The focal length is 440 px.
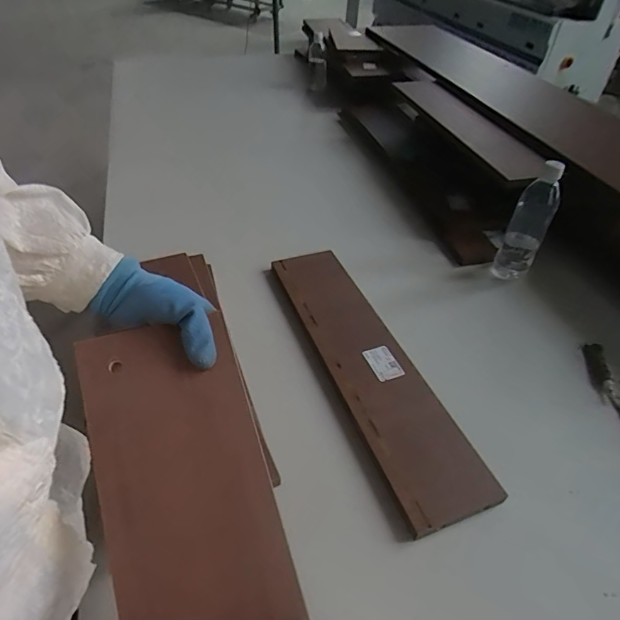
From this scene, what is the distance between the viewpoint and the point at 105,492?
14.52 inches

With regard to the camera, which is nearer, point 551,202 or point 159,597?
point 159,597

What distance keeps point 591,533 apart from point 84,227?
649 mm

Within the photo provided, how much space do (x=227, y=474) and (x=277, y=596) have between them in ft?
0.341

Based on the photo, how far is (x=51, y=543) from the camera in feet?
1.156

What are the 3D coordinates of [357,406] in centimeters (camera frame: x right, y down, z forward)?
(6.6, 13.3, 61.0)

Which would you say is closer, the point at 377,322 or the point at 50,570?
the point at 50,570

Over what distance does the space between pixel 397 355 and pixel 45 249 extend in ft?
1.574

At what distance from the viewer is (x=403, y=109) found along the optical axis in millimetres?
1323

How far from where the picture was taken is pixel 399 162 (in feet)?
3.806

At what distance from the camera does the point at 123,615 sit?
335 mm

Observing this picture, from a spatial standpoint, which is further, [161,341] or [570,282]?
[570,282]

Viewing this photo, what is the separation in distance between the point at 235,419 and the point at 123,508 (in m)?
0.115

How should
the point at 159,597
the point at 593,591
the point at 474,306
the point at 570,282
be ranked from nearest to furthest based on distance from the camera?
1. the point at 159,597
2. the point at 593,591
3. the point at 474,306
4. the point at 570,282

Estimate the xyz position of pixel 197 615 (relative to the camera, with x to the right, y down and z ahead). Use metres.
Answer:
(-0.086, 0.234, 0.340)

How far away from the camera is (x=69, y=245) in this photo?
1.284ft

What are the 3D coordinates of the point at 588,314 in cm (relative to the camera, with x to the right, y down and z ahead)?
(58.0, 1.0, 92.2)

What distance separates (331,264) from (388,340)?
20.8 centimetres

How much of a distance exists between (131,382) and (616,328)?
0.926m

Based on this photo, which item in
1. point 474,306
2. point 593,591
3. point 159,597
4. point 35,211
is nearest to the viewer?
point 159,597

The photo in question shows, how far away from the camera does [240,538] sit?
0.373 m

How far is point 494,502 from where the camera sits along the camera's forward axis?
51.8cm

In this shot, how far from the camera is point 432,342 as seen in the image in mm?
830
